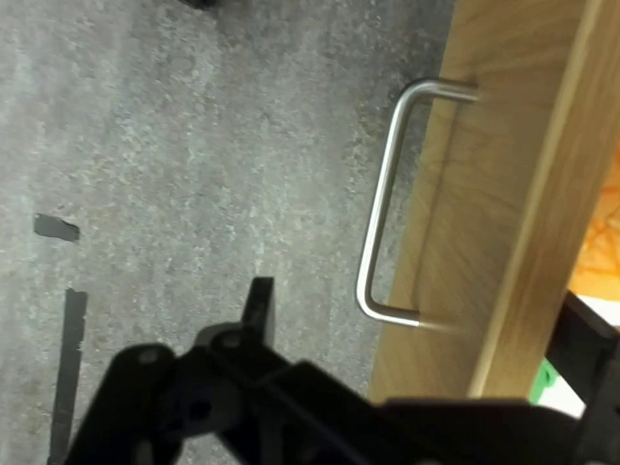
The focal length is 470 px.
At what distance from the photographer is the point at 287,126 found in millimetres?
951

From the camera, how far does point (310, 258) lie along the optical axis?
3.349 ft

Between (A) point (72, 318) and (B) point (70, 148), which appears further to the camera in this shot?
(A) point (72, 318)

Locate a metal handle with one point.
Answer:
[380, 201]

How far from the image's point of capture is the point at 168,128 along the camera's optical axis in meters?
0.96

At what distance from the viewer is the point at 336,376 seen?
1.09 metres

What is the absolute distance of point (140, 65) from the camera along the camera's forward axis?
36.54 inches

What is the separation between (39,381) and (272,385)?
1.27 metres

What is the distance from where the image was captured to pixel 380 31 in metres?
0.90

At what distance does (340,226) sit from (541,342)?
2.831ft

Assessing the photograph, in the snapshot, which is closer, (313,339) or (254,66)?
(254,66)

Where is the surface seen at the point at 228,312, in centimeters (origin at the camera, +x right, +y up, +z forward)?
(-18.4, -17.9, 106.2)

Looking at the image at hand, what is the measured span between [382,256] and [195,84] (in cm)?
51.7

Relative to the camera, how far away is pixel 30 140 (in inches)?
38.44

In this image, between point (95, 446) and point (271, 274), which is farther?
point (271, 274)

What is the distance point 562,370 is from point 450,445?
0.07 meters

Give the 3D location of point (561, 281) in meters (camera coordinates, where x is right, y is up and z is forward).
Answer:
(0.070, -0.014, 0.132)

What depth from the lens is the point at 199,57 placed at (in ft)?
3.02
